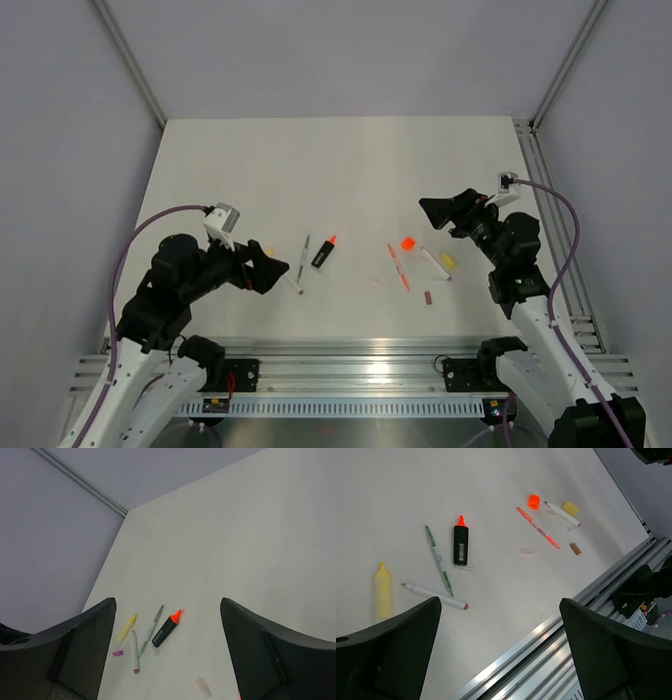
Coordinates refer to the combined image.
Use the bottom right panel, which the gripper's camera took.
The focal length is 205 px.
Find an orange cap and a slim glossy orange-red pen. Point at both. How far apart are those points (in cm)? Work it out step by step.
Orange cap: at (534, 501), depth ≈ 47.8 cm
Slim glossy orange-red pen: at (538, 528), depth ≈ 46.7 cm
Offset in the image plane ≈ 6.6 cm
Depth offset = 47.8 − 46.7 = 1.1 cm
Straight-line distance = √(offset in the image plane² + depth offset²) = √(6.6² + 1.1²) = 6.7 cm
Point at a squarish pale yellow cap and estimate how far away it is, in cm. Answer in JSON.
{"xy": [570, 507], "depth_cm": 51.6}
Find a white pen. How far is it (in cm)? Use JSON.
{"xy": [450, 601], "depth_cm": 34.0}
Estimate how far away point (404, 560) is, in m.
0.34
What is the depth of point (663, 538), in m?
0.70
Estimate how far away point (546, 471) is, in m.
0.54
